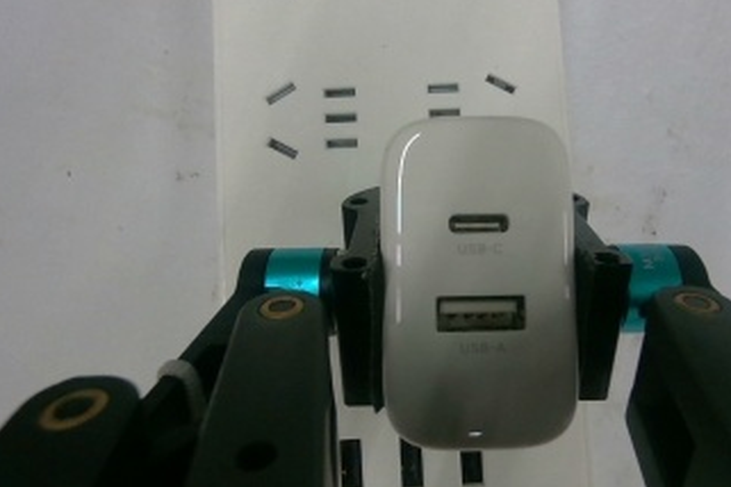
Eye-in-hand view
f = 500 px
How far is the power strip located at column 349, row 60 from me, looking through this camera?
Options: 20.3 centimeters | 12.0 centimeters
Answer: 12.0 centimeters
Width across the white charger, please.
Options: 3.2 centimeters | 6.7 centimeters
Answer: 3.2 centimeters
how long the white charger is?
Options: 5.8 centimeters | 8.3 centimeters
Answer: 5.8 centimeters
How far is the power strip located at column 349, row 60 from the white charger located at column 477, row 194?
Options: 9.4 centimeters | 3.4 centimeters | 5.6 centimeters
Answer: 5.6 centimeters
